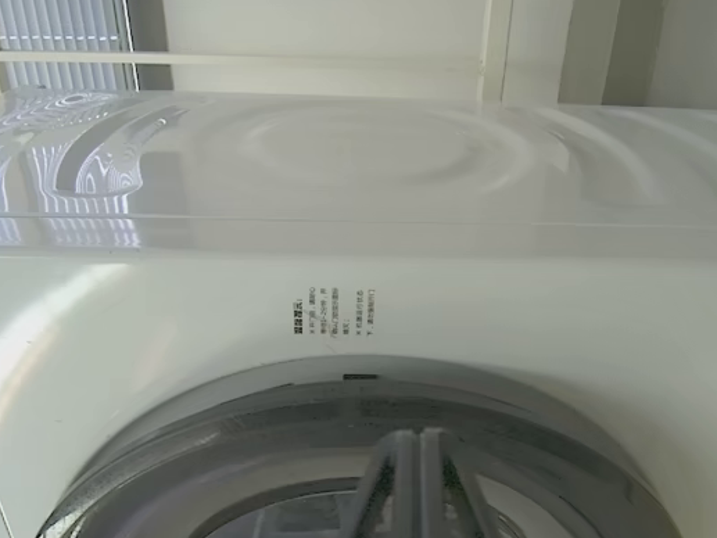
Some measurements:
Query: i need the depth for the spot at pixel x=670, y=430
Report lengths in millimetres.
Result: 382 millimetres
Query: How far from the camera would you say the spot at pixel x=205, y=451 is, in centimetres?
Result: 34.8 centimetres
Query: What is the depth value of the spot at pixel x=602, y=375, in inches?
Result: 14.5 inches
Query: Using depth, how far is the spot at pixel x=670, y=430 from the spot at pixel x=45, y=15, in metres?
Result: 1.087 metres
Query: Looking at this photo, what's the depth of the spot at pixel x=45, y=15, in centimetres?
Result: 110.0 centimetres
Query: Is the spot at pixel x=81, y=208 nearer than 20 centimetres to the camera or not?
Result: nope
